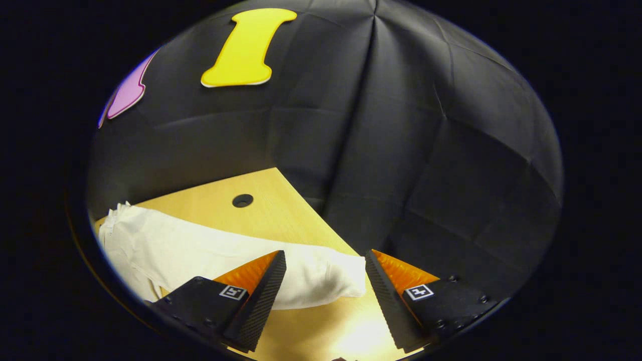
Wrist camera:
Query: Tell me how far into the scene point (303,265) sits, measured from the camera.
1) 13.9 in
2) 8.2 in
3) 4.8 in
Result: 2
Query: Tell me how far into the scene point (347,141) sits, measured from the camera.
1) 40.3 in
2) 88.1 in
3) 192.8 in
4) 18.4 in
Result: 4
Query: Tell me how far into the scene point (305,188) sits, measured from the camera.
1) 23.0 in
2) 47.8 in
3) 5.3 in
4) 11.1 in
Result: 1
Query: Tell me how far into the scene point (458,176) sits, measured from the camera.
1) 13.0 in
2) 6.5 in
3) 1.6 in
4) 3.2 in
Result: 1
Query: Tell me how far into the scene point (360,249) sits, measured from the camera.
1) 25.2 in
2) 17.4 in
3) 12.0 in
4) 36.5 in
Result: 1
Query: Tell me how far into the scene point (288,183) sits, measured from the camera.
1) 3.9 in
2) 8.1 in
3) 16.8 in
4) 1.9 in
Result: 3
